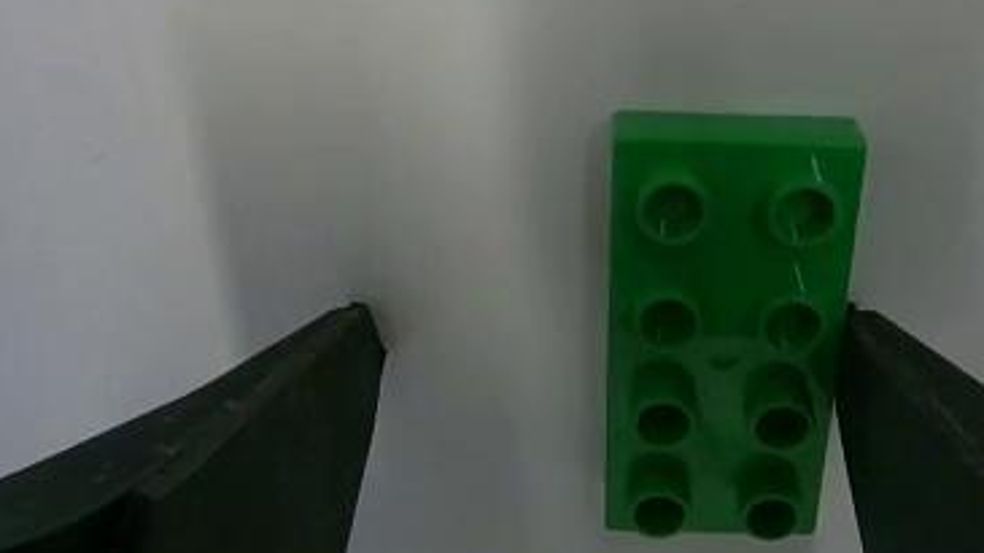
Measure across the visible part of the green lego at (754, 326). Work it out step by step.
Physical span ≈ 3.0 cm
Edge pixels: (610, 322), (839, 329)
Span in pixels = sqrt((839 - 610)^2 + (329 - 322)^2) = 229 px
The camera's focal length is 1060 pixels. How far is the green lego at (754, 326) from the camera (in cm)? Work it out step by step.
Depth = focal length * physical span / span in pixels = 1060 * 3.0 / 229 = 13.9 cm
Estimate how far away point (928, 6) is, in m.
0.13
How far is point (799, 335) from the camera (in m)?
0.14
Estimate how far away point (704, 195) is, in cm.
12.7
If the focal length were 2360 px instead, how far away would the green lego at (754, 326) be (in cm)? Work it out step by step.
Depth = focal length * physical span / span in pixels = 2360 * 3.0 / 229 = 30.9 cm
